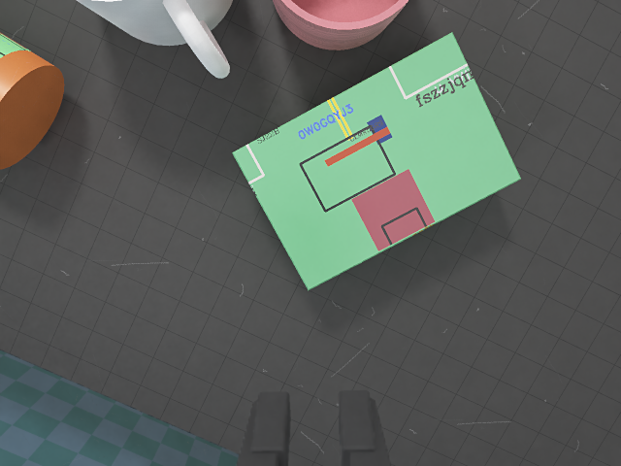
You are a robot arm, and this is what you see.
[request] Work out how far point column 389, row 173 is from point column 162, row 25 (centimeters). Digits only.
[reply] 14.3
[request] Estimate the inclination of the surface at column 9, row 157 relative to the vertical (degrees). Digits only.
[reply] 0
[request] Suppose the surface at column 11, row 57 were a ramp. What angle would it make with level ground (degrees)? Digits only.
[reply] 57
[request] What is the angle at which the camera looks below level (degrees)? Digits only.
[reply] 81
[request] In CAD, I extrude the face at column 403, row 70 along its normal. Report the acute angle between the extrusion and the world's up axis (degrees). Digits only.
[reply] 0
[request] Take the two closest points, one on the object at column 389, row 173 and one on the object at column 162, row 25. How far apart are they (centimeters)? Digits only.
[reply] 3.6
